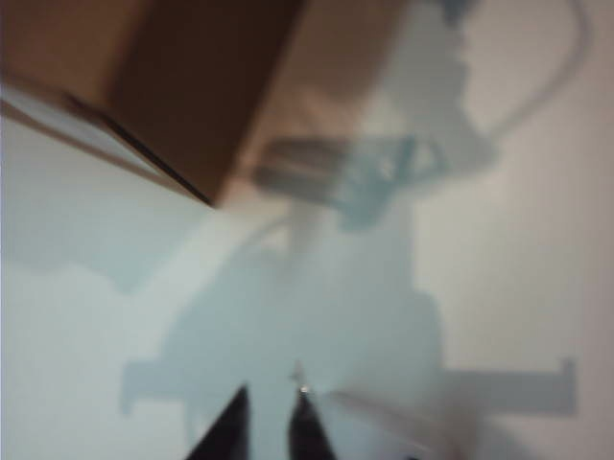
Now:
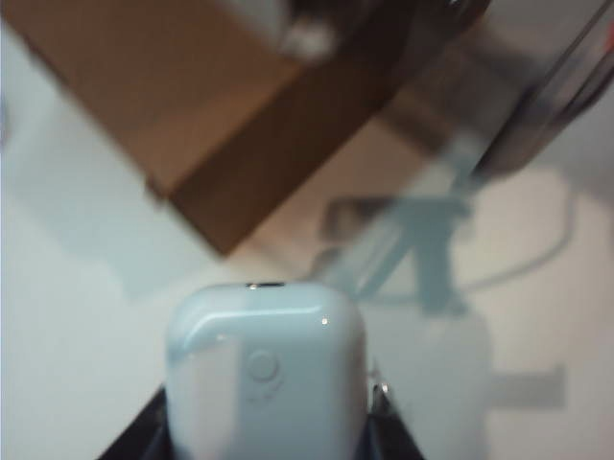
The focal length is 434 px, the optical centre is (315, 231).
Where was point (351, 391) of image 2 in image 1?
moved
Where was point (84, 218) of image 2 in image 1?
[39, 202]
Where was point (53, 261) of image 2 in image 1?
[20, 264]
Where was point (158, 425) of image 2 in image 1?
on the gripper
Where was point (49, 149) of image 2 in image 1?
out of view
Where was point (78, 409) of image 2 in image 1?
[119, 421]
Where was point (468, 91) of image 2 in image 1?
out of view
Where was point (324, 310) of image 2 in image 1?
moved
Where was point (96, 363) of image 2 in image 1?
[120, 362]
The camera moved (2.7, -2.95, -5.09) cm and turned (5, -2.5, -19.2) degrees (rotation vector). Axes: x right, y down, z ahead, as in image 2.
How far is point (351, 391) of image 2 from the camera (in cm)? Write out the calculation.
In image 1: it moved, so can't triangulate
Estimated depth ≈ 8.8 cm
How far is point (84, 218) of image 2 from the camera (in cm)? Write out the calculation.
In image 1: (39, 202)
Lens distortion: small
With the camera's turn undone = (39, 202) rotated by (-5, 2.5, 19.2) degrees = (85, 157)
Parallax in y = 157 - 218 = -61 px
Pixels from centre = 157 - 231 = -74 px
Depth = (focal length × move down - pixels from centre × move ahead) / parallax = (434 × (-2.95) - (-74) × (-5.09)) / (-61) = (-1280.3 - 376.66) / (-61) = -1656.96 / (-61) = 27.2 cm
